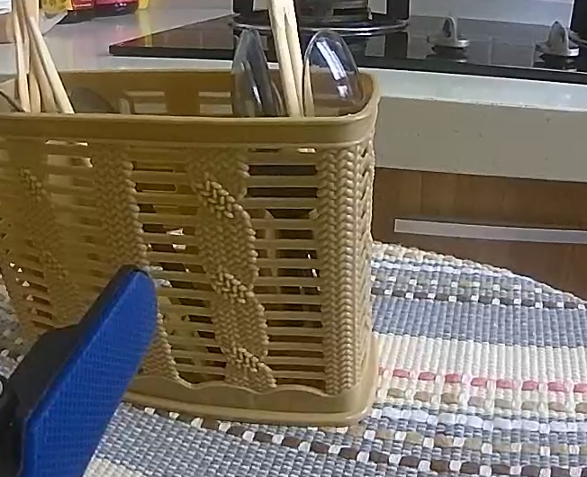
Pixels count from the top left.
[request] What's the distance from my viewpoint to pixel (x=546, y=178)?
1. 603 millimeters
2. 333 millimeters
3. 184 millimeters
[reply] 2. 333 millimeters
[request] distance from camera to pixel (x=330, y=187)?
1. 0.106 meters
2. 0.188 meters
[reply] 2. 0.188 meters
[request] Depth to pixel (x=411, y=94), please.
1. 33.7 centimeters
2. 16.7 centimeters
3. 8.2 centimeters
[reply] 1. 33.7 centimeters
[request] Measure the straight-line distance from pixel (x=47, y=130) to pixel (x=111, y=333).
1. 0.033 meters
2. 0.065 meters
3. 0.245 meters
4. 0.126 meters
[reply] 4. 0.126 meters
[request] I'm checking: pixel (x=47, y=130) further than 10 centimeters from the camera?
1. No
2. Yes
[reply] 2. Yes
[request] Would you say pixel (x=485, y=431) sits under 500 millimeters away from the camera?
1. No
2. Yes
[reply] 2. Yes
